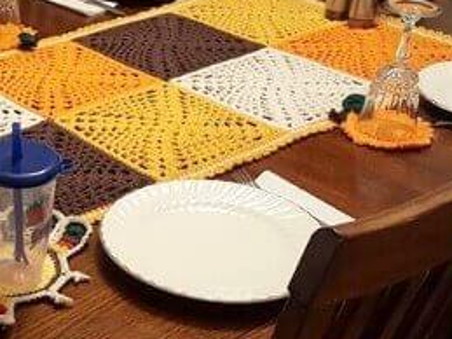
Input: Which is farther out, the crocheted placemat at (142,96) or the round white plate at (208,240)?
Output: crocheted placemat
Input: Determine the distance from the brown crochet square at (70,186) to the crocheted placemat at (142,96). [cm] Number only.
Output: 27.7
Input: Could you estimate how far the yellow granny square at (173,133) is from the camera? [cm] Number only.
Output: 191.5
